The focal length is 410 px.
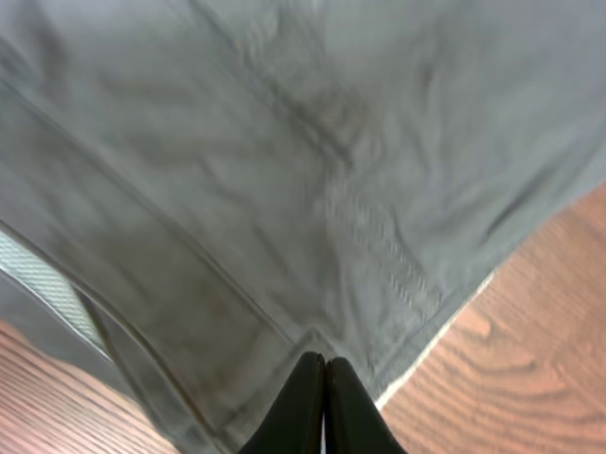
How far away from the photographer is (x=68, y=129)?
0.681ft

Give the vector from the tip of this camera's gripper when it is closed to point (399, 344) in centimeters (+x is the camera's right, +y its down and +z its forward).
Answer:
(5.0, 3.4, 13.6)

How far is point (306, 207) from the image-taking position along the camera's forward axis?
0.720ft

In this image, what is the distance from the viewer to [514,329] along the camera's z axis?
24.2cm

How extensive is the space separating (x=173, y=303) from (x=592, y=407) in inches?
10.52

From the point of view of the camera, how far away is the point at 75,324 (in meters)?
0.211

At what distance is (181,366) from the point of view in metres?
0.213

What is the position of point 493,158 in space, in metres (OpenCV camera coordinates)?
(0.112, -0.041, 0.234)

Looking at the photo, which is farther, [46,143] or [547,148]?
[547,148]

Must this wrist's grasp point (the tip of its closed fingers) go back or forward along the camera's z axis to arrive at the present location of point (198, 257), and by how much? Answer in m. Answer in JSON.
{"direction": "forward", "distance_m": 0.117}

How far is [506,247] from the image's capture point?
0.239 m

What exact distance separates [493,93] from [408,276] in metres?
0.118

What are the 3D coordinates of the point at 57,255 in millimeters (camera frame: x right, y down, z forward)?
(-120, 14, 206)

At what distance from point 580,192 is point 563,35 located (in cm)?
9.6

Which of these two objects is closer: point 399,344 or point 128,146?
point 128,146

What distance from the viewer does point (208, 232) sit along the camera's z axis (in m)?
0.213

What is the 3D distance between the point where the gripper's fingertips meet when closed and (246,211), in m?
0.132

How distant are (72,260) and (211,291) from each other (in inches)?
2.70

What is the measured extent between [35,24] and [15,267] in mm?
117

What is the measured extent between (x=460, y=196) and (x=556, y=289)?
8.9 cm

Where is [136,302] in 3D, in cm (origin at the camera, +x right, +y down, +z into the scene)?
(-8.3, 3.8, 21.1)

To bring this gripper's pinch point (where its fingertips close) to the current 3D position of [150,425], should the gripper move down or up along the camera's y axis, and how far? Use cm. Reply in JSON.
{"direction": "down", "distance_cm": 7.2}

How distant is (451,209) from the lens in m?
0.231

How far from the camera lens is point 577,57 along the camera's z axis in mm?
240

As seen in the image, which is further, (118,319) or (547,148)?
(547,148)
